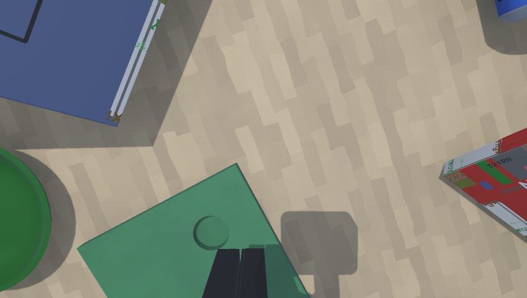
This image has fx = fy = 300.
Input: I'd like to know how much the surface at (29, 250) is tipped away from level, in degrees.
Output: 39 deg
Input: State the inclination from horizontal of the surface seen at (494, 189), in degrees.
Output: 52 deg
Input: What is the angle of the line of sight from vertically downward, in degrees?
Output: 6 deg
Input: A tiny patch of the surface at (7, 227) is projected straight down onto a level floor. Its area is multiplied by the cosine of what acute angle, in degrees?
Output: 0 deg
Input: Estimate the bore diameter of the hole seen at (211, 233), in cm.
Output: 2.1 cm
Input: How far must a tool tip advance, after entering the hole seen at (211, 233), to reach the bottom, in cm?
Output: 0.6 cm
